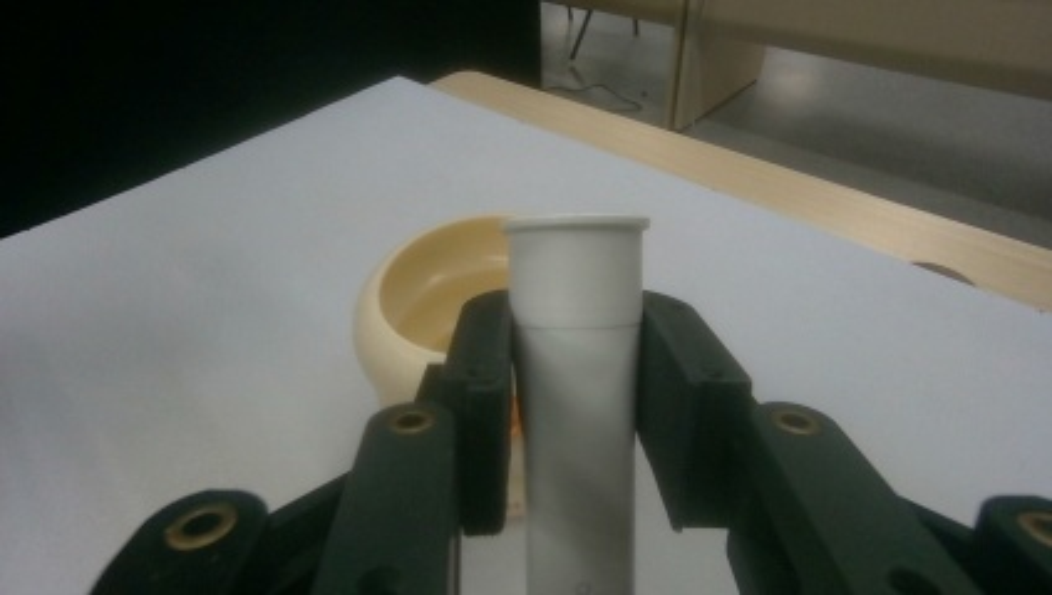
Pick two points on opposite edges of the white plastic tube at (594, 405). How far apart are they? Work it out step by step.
True size ≈ 1.8 cm
Endpoints: (524, 405), (633, 405)
Size in pixels = 633 - 524 = 109 px
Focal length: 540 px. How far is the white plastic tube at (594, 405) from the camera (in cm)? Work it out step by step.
Distance = focal length · true size / size in pixels = 540 · 1.8 / 109 = 8.9 cm
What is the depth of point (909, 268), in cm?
33.9
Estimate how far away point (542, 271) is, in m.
0.083
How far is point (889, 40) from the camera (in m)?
1.426
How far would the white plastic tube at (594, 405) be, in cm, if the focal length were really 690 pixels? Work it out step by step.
Distance = focal length · true size / size in pixels = 690 · 1.8 / 109 = 11.4 cm
